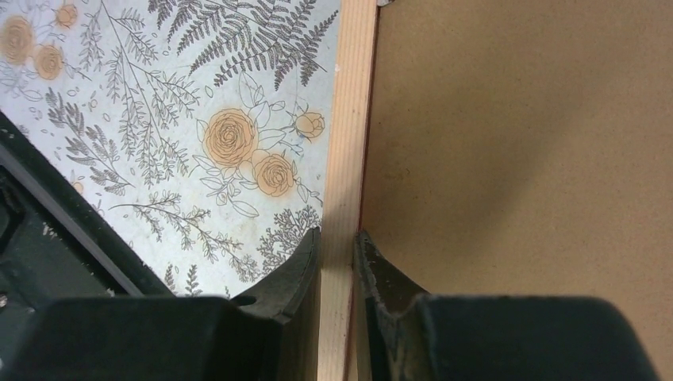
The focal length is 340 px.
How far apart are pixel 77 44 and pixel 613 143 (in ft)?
1.144

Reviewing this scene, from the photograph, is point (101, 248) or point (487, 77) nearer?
point (487, 77)

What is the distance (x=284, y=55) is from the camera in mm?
219

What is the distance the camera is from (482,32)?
0.144 m

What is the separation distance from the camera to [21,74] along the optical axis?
0.275 meters

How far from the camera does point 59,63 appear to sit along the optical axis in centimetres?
26.5

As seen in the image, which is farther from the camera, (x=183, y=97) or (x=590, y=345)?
(x=183, y=97)

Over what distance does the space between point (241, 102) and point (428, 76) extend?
0.427 ft

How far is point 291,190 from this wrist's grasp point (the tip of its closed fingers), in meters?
0.079

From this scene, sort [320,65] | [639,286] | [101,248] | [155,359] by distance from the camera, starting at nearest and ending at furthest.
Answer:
[155,359] → [639,286] → [320,65] → [101,248]

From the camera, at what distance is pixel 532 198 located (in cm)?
14.3

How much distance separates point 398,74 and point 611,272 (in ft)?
0.397

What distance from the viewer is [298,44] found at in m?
0.216

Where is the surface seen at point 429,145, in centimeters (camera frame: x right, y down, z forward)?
(3.9, -2.1, 15.0)

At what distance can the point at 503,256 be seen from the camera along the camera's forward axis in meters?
0.146

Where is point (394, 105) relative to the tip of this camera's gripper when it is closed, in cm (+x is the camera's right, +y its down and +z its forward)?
(2.5, -5.8, 0.4)

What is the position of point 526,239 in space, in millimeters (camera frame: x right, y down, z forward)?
(79, 19, 144)

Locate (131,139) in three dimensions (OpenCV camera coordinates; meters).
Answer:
(-0.153, -0.040, 0.249)

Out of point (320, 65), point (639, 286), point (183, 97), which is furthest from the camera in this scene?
point (183, 97)

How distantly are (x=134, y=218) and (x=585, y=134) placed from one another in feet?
0.910

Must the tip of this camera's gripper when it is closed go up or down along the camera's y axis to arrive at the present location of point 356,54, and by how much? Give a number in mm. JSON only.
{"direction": "up", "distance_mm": 78}

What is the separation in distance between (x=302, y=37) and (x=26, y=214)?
265 millimetres

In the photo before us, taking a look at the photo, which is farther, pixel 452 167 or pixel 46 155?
pixel 46 155

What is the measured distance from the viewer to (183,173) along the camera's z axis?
23.9cm

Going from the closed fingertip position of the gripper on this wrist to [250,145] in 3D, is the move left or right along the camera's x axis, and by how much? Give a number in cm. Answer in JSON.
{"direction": "left", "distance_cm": 5.8}

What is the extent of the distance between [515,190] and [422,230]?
0.138ft

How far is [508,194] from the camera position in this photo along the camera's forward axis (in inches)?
5.69
